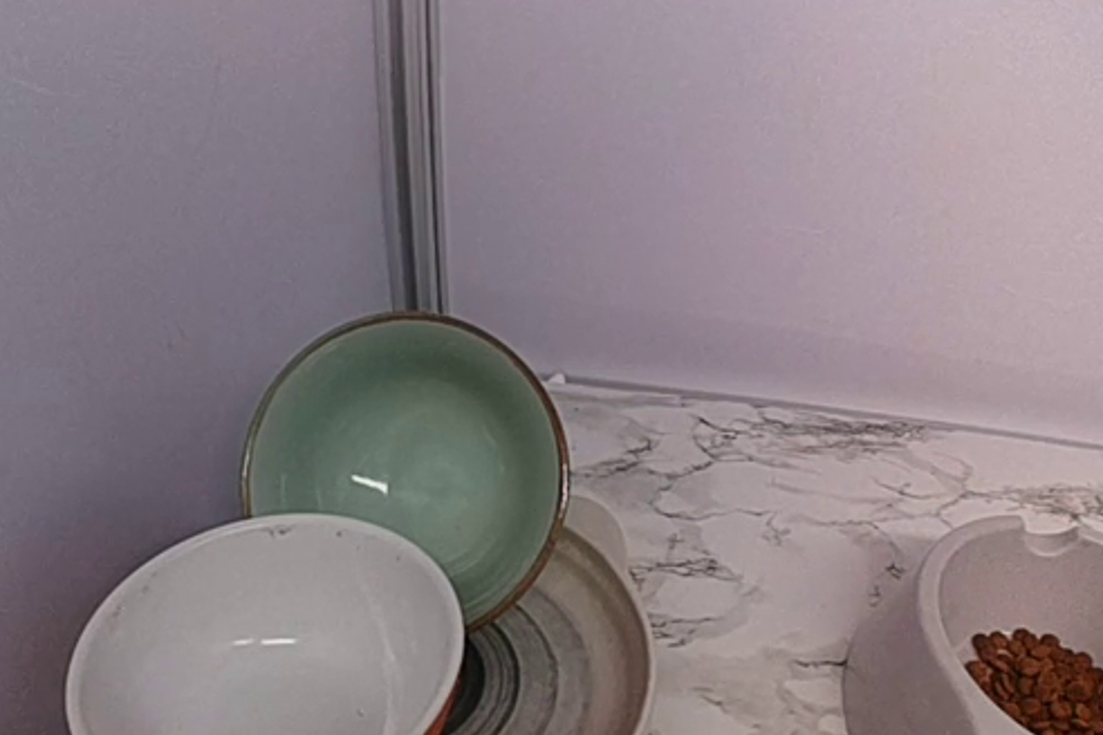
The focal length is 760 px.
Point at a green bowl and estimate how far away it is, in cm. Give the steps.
Pixel: (411, 426)
Opposite edges: (278, 378), (561, 523)
Size in the image = √((561 - 278)² + (523 - 378)²) = 318 px
Physical size ≈ 11.7 cm
Distance from the camera = focal length × physical size / size in the image = 760 × 11.7 / 318 = 28.0 cm
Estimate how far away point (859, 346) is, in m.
0.451
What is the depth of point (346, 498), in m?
0.287
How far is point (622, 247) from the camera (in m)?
0.454
